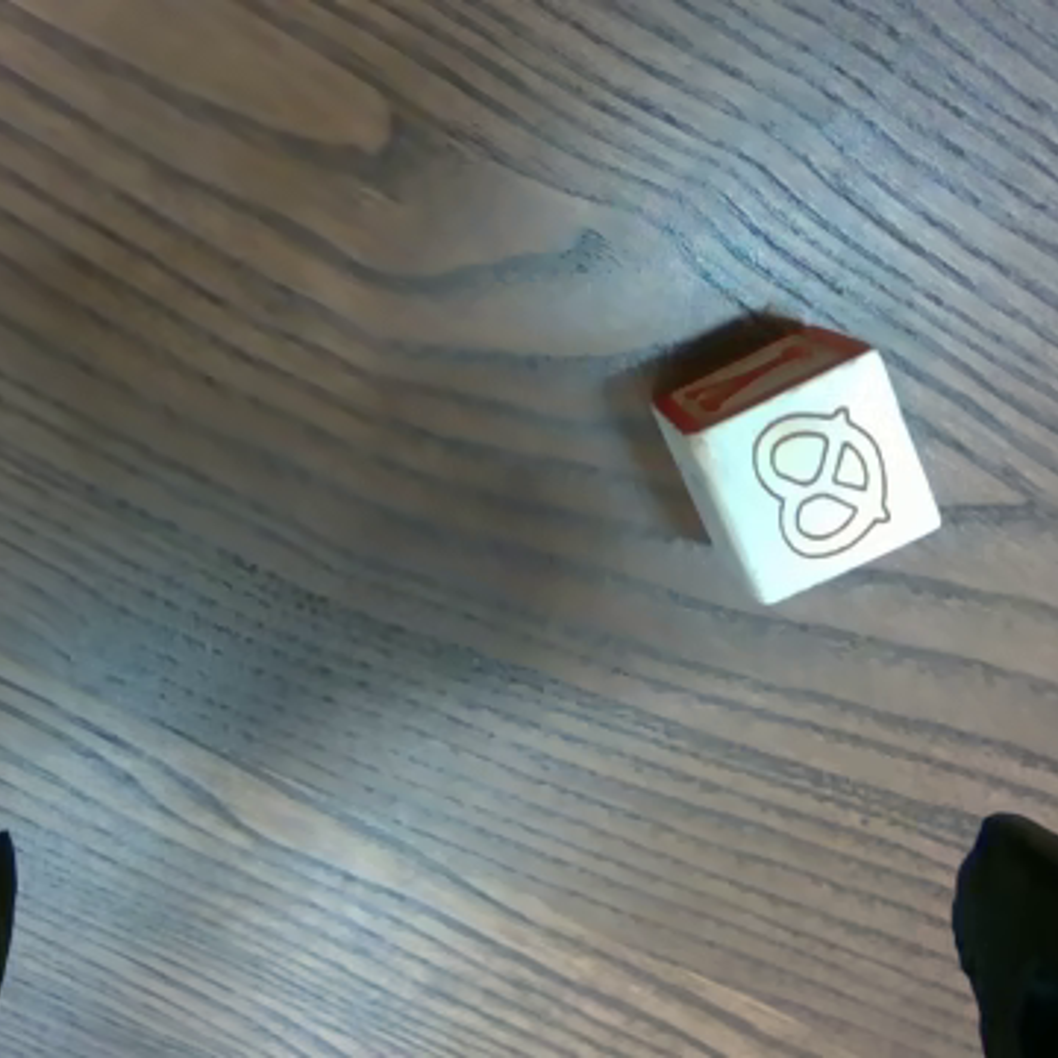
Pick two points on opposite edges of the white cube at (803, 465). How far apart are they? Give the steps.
True size ≈ 3.7 cm
Edge pixels: (753, 355), (851, 569)
Apparent size = √((851 - 753)² + (569 - 355)²) = 235 px
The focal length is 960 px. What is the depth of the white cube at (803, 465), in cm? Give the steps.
Depth = focal length · true size / apparent size = 960 · 3.7 / 235 = 15.1 cm
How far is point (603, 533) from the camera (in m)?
0.175
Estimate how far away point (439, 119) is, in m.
0.154
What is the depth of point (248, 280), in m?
0.162
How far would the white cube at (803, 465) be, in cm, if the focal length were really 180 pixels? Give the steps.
Depth = focal length · true size / apparent size = 180 · 3.7 / 235 = 2.8 cm
